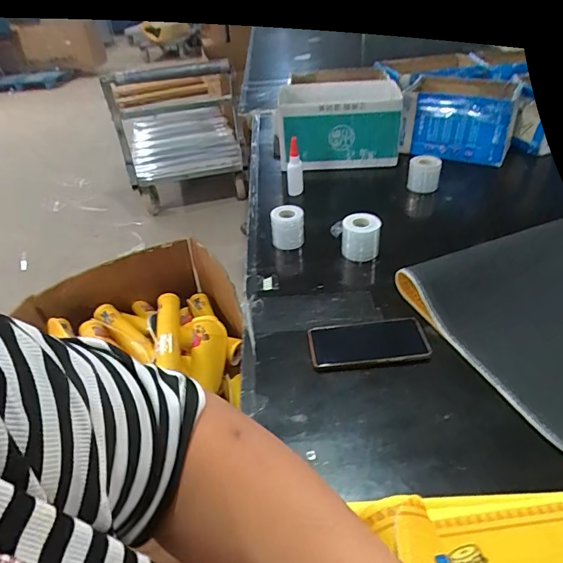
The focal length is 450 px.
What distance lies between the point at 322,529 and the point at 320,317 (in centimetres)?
45.2

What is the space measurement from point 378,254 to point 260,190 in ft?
1.280

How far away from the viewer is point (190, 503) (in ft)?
0.910

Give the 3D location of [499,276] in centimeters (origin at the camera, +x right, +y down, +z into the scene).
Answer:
(32.7, -0.8, 67.6)

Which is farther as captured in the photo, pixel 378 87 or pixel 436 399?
pixel 378 87

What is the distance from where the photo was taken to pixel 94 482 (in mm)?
230

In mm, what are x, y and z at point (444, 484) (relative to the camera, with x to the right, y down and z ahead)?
(178, 222, 491)

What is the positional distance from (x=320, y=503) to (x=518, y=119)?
1150 millimetres

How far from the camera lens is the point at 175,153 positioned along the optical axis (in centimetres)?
273.8

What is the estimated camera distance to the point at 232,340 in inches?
46.30

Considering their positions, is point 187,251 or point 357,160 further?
point 187,251

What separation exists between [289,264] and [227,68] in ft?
4.623

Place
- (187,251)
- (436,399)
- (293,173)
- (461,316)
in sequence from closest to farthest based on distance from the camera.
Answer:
(436,399), (461,316), (293,173), (187,251)

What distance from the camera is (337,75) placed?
4.025 ft

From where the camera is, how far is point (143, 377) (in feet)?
0.961

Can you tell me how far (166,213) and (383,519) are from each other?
2561 millimetres

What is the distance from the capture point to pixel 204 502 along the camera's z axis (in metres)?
0.276

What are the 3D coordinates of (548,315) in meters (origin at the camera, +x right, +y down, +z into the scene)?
(0.384, 0.049, 0.647)

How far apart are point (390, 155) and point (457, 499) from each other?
833 millimetres

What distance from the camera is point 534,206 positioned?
117.7 centimetres

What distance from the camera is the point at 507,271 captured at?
67.6 centimetres

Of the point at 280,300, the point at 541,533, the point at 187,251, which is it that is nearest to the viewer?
the point at 541,533

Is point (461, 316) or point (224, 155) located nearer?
point (461, 316)
